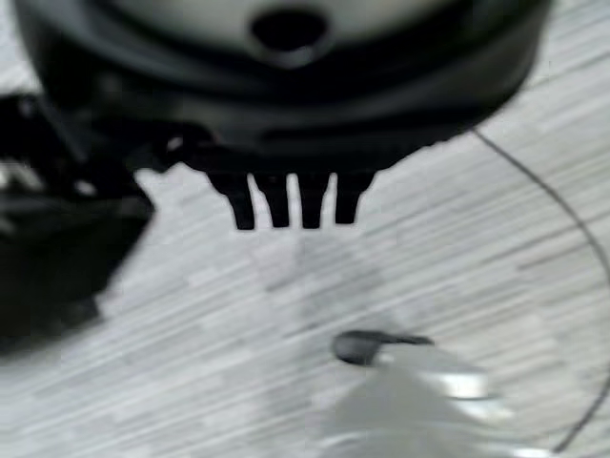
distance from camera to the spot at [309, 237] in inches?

26.0 inches

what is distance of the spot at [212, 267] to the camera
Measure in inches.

27.5 inches

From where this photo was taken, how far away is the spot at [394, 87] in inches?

2.1 inches

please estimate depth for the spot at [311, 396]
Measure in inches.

25.1 inches

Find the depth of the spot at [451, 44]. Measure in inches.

1.9 inches

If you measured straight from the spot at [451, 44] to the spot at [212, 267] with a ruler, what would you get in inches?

27.7 inches

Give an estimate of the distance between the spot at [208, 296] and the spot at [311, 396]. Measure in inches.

13.0 inches

